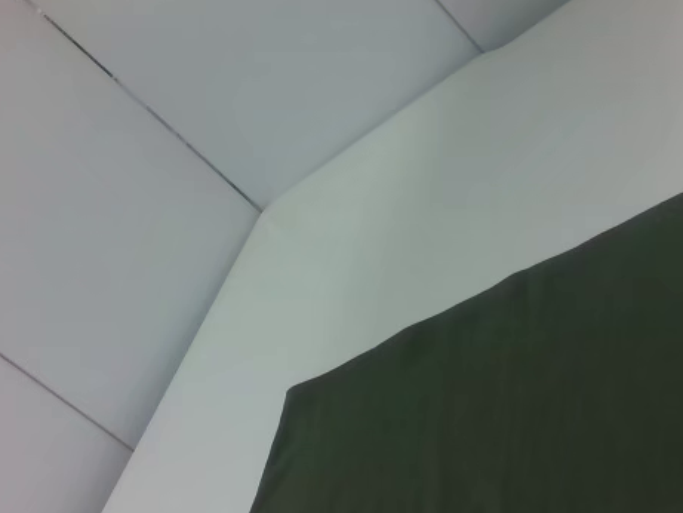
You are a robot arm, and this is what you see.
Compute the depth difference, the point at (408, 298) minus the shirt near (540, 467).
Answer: 10.4 inches
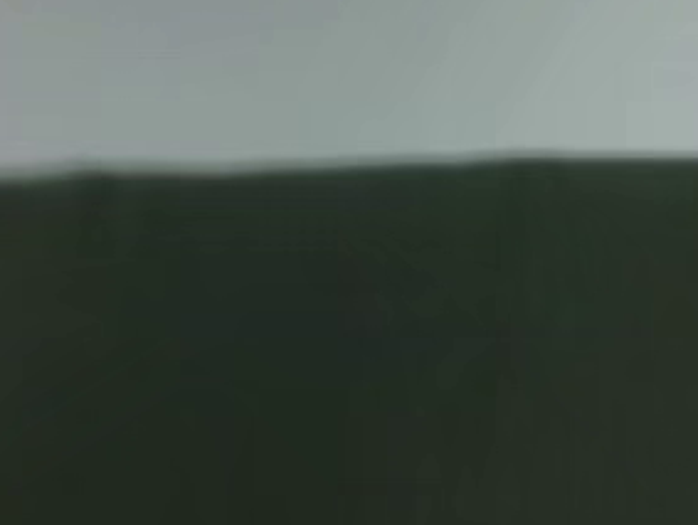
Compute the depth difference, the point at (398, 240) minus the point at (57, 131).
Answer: -3.4 inches
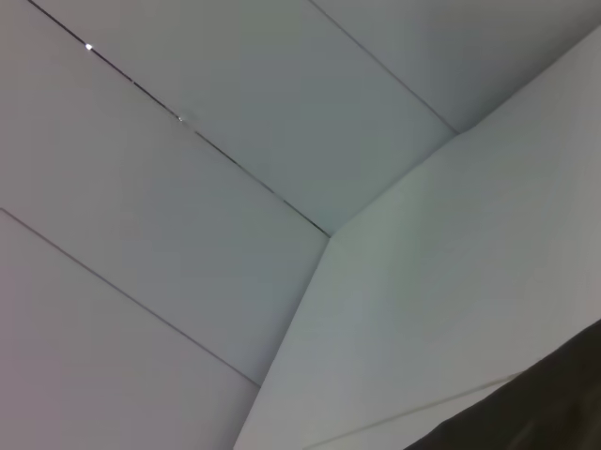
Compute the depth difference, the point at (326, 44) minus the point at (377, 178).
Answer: -6.4 inches
